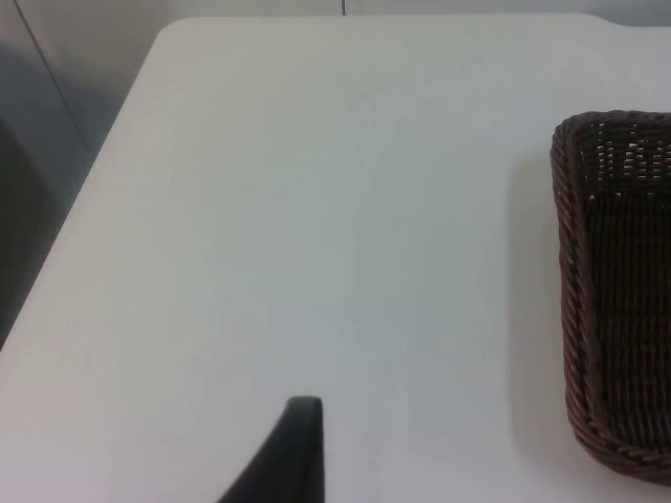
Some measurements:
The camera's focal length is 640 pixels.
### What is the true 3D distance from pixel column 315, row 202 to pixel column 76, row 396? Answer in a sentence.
The straight-line distance between pixel column 315, row 202 and pixel column 76, row 396 is 249 mm.

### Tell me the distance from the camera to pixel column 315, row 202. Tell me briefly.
The scene depth at pixel column 315, row 202 is 573 mm.

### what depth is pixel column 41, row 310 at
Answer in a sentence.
Measured from the camera, pixel column 41, row 310 is 517 mm away.

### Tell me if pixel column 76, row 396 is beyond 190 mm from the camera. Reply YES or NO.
YES

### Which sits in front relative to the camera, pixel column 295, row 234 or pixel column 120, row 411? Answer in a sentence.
Out of pixel column 295, row 234 and pixel column 120, row 411, closest to the camera is pixel column 120, row 411.

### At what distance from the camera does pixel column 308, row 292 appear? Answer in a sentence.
The estimated depth of pixel column 308, row 292 from the camera is 509 mm.

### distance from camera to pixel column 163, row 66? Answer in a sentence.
Seen from the camera, pixel column 163, row 66 lies at a depth of 729 mm.

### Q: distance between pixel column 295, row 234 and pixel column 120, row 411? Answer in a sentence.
The segment joining pixel column 295, row 234 and pixel column 120, row 411 has a length of 198 mm.

